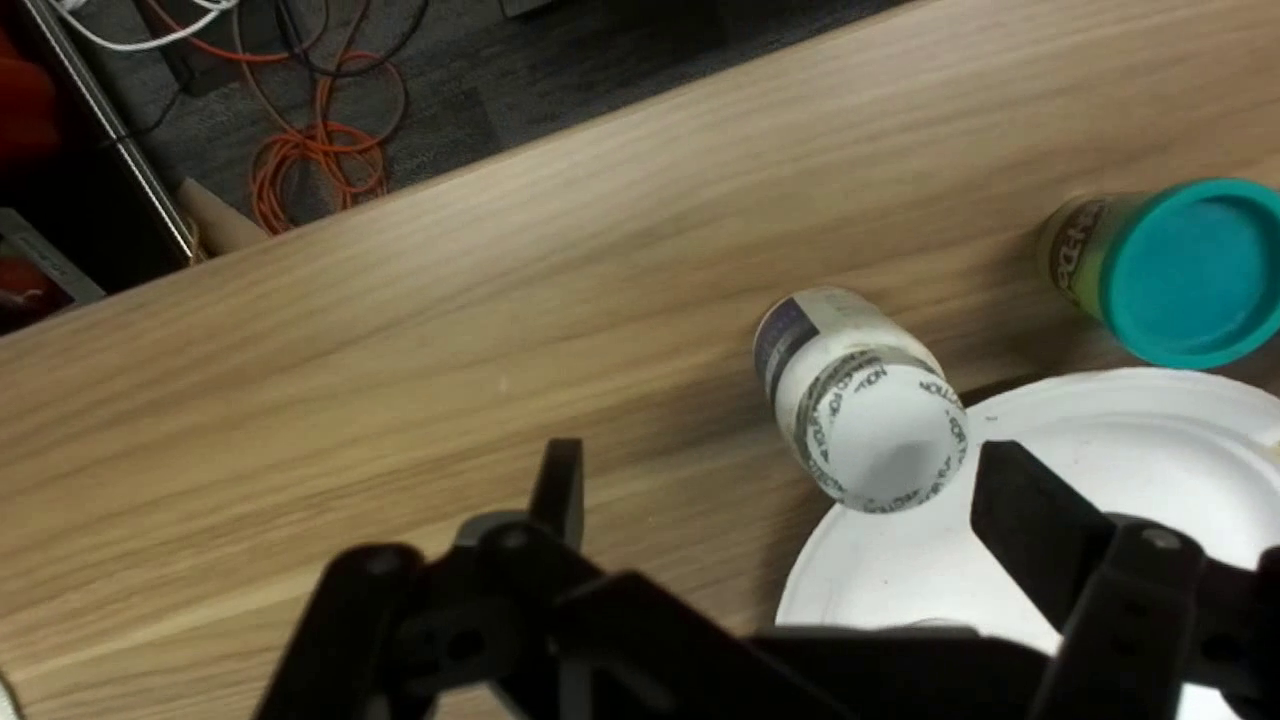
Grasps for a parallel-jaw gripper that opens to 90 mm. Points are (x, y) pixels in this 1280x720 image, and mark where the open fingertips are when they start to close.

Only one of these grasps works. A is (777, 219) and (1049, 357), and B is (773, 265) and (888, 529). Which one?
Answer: B

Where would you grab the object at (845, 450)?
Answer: [[759, 455], [956, 322]]

